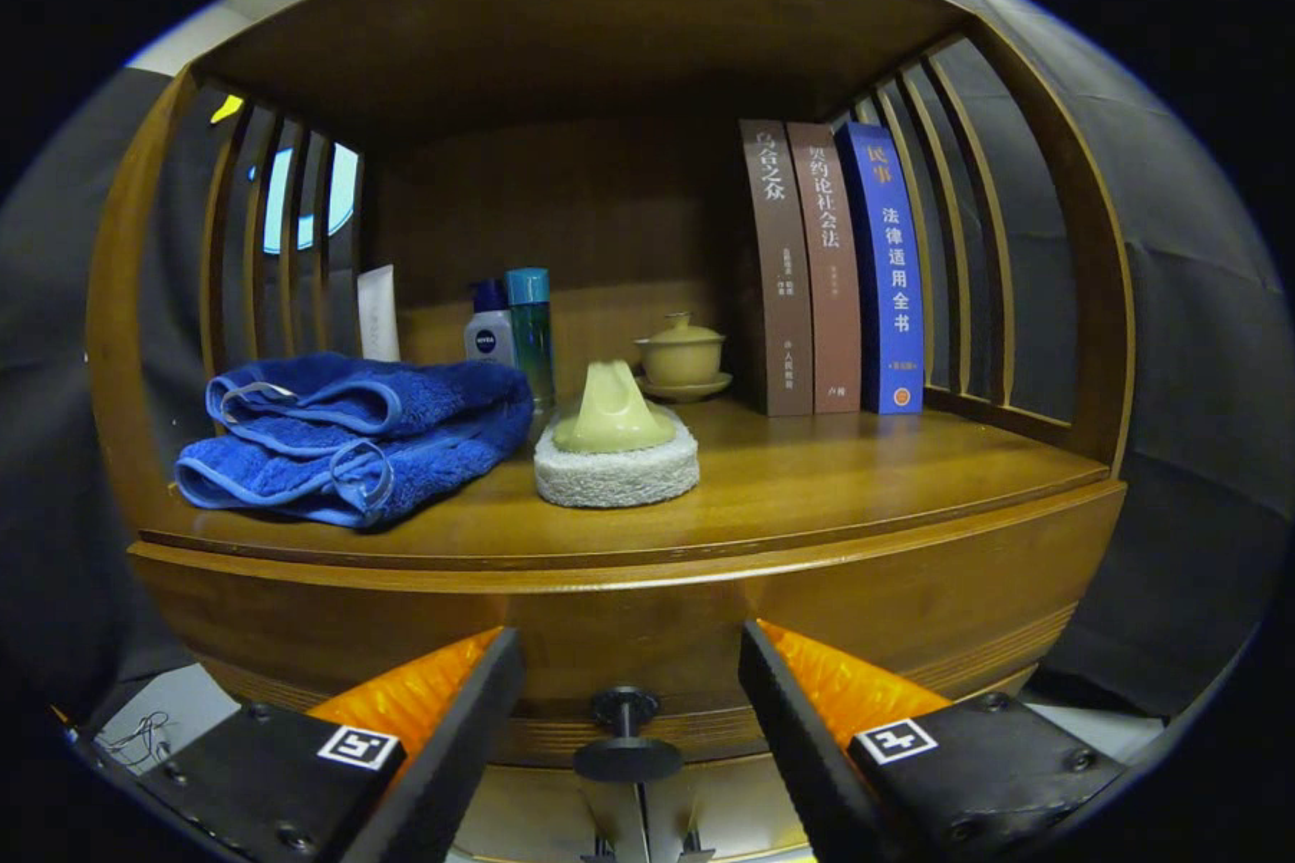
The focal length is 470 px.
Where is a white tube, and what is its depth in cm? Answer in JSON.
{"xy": [379, 338], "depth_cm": 38.5}
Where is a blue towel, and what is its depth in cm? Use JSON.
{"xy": [450, 409], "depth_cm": 22.9}
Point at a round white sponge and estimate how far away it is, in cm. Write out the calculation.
Position in the image: (622, 478)
Endpoints: (534, 464), (695, 455)
Apparent span = √((695 - 534)² + (464 - 455)²) = 161 px
Real span ≈ 6.6 cm
Depth = focal length · real span / apparent span = 470 · 6.6 / 161 = 19.3 cm
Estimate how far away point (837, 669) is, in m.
0.10
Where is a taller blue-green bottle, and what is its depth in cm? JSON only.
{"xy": [526, 280], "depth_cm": 36.8}
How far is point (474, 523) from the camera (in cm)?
17.7
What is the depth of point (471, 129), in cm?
38.6
